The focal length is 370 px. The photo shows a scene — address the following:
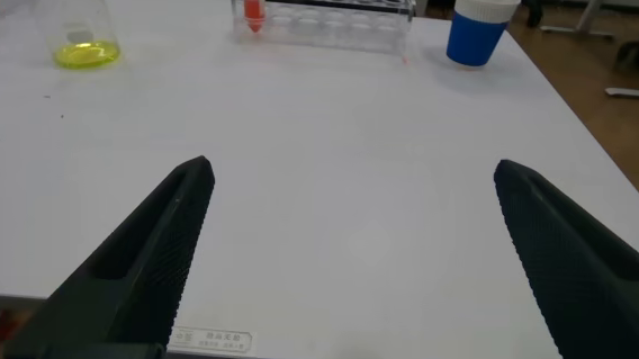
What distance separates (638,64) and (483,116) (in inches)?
108.25

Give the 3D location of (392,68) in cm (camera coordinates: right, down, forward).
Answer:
(9.7, -14.8, 48.6)

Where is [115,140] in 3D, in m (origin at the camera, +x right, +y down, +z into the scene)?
(-0.190, -0.037, 0.343)

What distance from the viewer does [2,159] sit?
1.034ft

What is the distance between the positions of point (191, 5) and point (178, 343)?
0.55m

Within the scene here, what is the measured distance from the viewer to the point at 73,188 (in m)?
0.30

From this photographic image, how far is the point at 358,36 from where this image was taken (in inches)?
20.26

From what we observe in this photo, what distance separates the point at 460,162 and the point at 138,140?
12.13 inches

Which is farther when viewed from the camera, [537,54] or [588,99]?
[537,54]

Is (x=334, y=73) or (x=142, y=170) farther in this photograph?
(x=334, y=73)

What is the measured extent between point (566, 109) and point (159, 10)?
0.59 meters

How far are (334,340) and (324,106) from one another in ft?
0.85

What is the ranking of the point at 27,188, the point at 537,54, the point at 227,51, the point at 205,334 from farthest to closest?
1. the point at 537,54
2. the point at 227,51
3. the point at 27,188
4. the point at 205,334

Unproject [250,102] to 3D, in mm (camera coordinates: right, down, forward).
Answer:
(-75, -84, 403)

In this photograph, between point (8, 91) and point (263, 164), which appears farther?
point (8, 91)

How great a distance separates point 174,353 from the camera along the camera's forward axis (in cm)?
21.2

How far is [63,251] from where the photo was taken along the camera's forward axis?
25.4 centimetres

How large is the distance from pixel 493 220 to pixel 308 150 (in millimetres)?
175

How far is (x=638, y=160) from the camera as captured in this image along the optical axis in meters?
1.57

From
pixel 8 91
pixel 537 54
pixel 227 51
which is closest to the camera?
pixel 8 91

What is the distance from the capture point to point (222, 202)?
29.6cm

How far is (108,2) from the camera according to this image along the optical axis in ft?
1.90

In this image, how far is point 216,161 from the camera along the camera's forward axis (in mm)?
330
